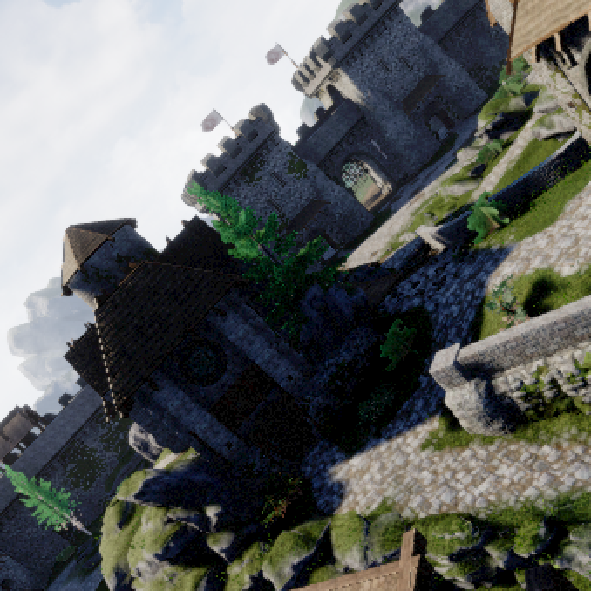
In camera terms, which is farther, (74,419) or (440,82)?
(440,82)

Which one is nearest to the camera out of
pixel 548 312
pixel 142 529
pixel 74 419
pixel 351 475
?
pixel 548 312

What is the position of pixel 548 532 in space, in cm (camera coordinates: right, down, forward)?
(663, 623, 1394)

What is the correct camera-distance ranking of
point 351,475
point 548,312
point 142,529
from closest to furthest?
point 548,312 → point 351,475 → point 142,529

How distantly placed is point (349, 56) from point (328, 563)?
57.2 m

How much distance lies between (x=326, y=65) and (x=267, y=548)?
2199 inches

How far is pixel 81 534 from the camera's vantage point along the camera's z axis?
58440 mm

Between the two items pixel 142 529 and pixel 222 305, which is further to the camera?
pixel 142 529

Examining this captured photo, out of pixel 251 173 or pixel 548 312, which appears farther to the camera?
pixel 251 173

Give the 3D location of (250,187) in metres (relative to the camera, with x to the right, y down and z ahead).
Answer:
(-4.78, -11.22, 61.15)

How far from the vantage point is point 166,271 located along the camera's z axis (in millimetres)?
23473

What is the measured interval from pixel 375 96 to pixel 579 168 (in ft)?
149

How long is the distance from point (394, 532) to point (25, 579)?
5126 centimetres

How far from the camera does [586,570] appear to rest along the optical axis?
40.5ft

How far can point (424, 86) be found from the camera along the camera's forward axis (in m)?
65.1

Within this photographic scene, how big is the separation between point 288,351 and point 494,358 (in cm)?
955

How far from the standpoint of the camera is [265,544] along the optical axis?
787 inches

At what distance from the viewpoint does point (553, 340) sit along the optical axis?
50.3 ft

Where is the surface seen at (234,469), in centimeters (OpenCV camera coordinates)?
(-258, 746, 2309)

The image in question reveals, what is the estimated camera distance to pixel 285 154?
6199 cm

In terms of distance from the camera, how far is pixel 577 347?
49.5ft

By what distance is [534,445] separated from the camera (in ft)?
53.5

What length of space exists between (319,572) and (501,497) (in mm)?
6845
